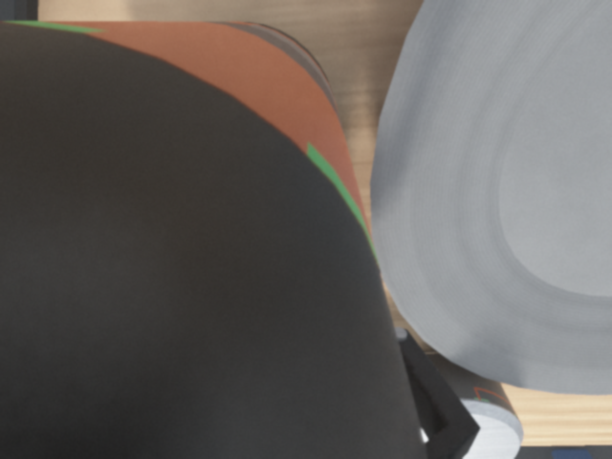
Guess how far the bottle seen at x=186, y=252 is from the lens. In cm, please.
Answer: The camera is 1.1cm from the bottle seen at x=186, y=252.
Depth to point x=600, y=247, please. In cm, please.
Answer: Around 14.2cm.
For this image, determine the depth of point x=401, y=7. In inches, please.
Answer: Maybe 4.0in.
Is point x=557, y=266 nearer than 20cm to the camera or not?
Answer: Yes.
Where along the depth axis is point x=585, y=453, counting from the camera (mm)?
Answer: I'd say 1652mm.
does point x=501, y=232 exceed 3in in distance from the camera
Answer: Yes.
